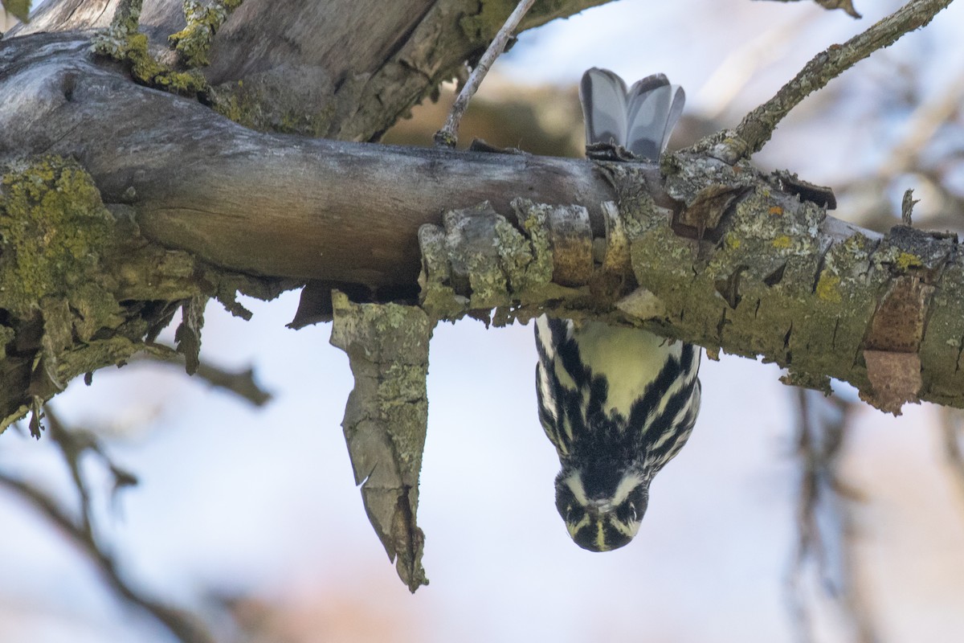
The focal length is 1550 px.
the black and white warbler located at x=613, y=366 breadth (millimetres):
44
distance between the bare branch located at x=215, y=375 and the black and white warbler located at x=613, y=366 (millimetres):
108
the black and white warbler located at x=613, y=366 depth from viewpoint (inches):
16
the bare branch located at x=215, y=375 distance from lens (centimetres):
42
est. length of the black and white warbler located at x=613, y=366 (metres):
0.13
